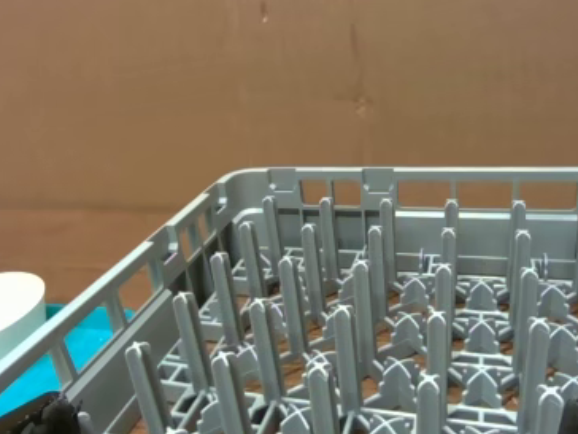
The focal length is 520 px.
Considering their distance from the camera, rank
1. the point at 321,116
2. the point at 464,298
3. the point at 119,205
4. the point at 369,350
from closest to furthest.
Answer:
the point at 369,350 → the point at 464,298 → the point at 321,116 → the point at 119,205

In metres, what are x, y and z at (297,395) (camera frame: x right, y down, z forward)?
(0.006, 0.118, 0.337)

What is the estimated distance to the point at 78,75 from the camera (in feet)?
2.29

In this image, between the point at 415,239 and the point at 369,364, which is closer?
the point at 369,364

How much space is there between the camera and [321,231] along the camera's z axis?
1.601 ft

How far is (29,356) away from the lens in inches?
10.92

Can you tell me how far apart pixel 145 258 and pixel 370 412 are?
0.617 feet

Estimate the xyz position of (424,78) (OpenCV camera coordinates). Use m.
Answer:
(0.147, -0.149, 0.552)

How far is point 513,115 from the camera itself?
537 mm

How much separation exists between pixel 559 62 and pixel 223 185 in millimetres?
356

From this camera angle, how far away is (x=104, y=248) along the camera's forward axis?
0.64m

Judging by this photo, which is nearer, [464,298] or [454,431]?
[454,431]

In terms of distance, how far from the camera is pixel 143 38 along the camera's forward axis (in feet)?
2.11

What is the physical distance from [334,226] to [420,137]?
17.7cm

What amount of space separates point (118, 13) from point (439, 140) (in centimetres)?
41.4

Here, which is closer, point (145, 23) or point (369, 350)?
point (369, 350)

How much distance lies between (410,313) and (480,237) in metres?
0.10

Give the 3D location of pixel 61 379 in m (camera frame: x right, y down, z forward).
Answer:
(-0.130, 0.093, 0.299)

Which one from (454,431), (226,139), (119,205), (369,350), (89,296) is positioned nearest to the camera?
(454,431)

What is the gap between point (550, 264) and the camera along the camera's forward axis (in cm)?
43.7

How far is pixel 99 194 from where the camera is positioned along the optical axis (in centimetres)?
76.9

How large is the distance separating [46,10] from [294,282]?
0.54 meters

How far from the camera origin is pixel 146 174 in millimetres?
724
